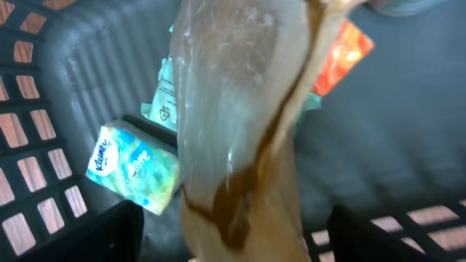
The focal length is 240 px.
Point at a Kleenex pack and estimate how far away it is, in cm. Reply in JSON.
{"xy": [135, 167], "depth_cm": 18.8}
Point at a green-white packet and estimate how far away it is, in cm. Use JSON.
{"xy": [167, 94], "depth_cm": 18.0}
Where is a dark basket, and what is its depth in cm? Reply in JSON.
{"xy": [44, 131], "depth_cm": 19.2}
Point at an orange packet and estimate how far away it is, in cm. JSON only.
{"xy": [341, 54], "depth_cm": 15.7}
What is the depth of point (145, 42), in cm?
19.5
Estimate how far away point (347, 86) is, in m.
0.184
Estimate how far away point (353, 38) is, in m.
0.154
